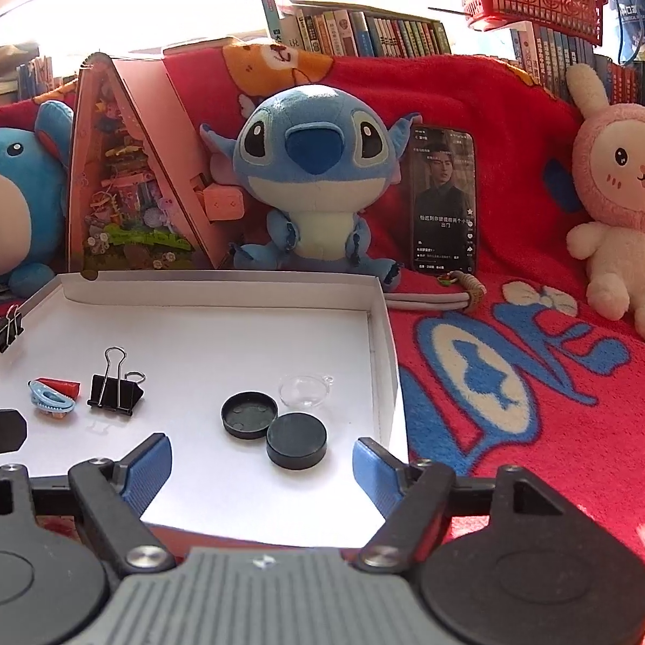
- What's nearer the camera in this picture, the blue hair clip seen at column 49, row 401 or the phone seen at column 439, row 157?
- The blue hair clip
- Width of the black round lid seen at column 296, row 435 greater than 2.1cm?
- Yes
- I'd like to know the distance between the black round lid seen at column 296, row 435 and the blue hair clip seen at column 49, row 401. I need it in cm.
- ~16.1cm
